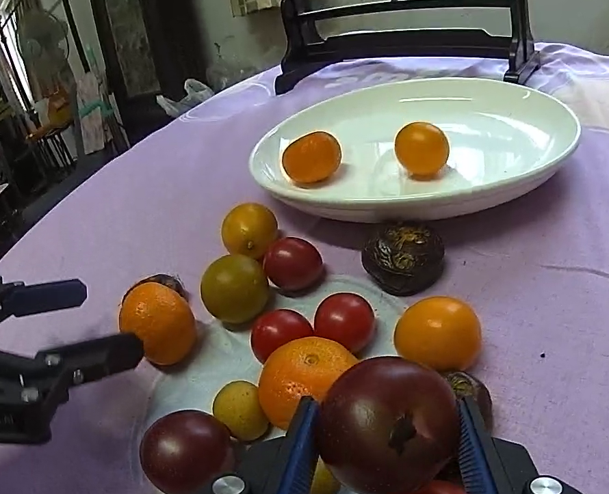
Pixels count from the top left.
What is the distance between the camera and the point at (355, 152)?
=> Around 35.2 cm
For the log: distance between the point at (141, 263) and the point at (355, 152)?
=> Around 19.7 cm
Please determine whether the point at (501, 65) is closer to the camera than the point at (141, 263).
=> Nope
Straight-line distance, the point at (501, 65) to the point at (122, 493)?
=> Around 59.0 cm
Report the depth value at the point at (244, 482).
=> Around 7.4 cm
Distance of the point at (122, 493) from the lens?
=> Around 16.3 cm
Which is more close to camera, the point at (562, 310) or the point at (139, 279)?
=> The point at (562, 310)
